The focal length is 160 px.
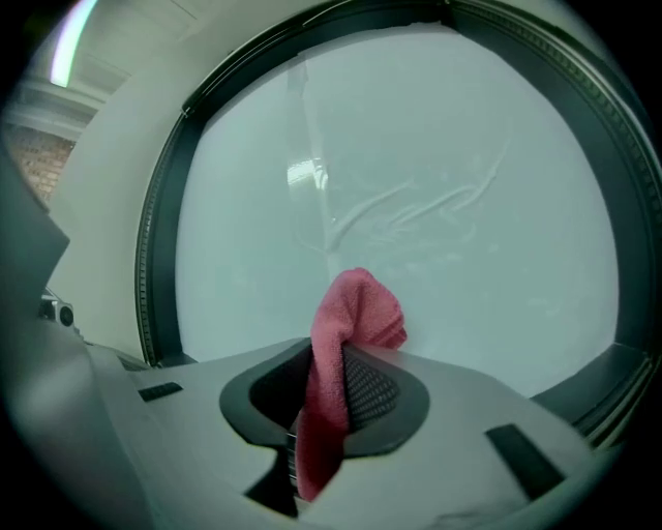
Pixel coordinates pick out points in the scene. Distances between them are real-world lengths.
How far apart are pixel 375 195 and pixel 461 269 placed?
3.76 inches

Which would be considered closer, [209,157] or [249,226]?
[249,226]

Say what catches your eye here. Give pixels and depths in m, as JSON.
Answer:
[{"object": "pink cloth", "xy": [350, 311], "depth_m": 0.106}]

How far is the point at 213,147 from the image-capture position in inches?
10.82

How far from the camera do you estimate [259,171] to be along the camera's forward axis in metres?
0.19

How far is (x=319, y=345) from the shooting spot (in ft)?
0.32

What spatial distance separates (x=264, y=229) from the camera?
17.7cm

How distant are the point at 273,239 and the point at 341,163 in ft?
0.36

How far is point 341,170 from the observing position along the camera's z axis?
5.70 inches

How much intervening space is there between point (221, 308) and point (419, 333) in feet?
0.81

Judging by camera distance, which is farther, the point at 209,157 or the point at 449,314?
the point at 209,157

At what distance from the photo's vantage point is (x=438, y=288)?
0.11 meters

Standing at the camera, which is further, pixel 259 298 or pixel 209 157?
pixel 209 157

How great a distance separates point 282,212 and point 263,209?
3.3 centimetres

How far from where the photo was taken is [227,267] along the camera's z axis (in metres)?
0.20

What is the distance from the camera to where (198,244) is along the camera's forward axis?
243 millimetres

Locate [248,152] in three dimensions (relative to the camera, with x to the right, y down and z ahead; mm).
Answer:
(-131, -183, 209)

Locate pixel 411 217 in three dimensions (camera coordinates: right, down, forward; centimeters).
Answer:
(6.9, -3.8, 11.8)
